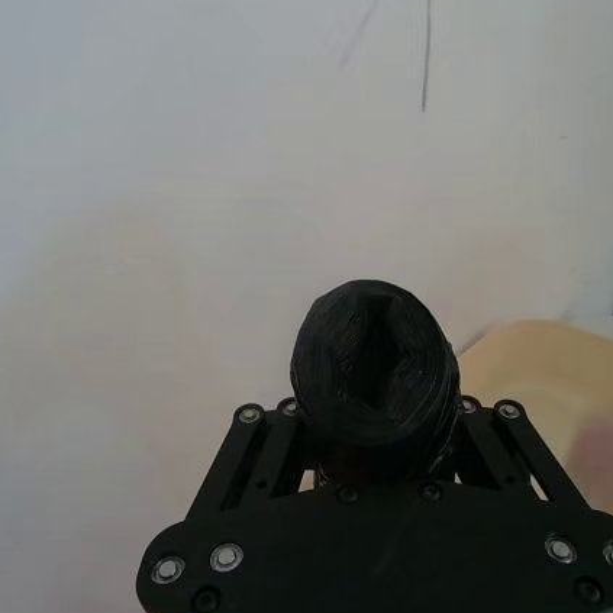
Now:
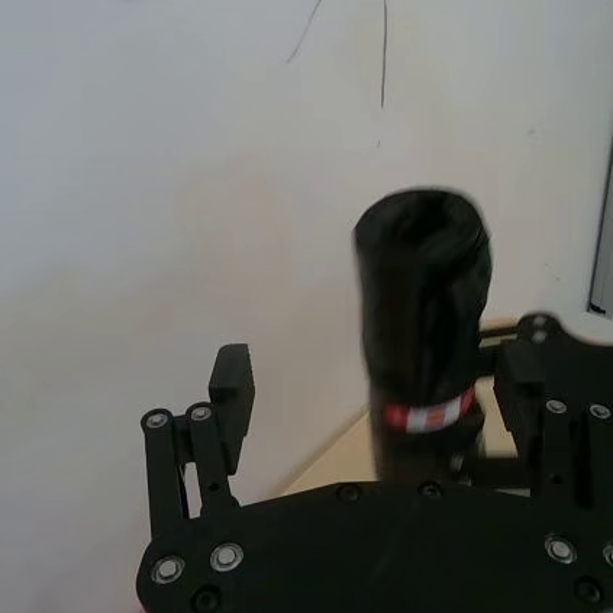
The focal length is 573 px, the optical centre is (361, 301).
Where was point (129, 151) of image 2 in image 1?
[192, 149]
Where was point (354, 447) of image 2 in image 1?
hidden
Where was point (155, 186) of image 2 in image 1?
[213, 182]
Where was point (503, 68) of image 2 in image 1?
[538, 75]
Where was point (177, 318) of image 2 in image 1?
[227, 307]
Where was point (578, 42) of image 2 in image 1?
[612, 49]
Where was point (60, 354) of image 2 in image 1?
[122, 337]
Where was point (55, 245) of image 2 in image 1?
[123, 235]
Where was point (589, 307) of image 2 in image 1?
out of view
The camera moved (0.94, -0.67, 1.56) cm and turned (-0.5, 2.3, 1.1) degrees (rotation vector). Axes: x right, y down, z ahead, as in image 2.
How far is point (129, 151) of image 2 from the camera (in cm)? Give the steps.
Same point in image 1: (192, 149)
Lens distortion: small
With the camera's turn undone = (192, 149) rotated by (0.5, -2.3, -1.1) degrees = (163, 145)
Parallax in x = 163 − 129 = 34 px
Pixels from centre = 163 − 361 = -198 px
Depth = (focal length × move right − pixels from centre × move ahead) ÷ parallax = (573 × 0.94 − (-198) × 1.56) ÷ 34 = (538.62 − (-308.88)) ÷ 34 = 847.5 ÷ 34 = 24.9 cm
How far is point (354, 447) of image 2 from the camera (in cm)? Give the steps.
Same point in image 1: hidden, so can't triangulate
Estimated depth ≈ 45.9 cm
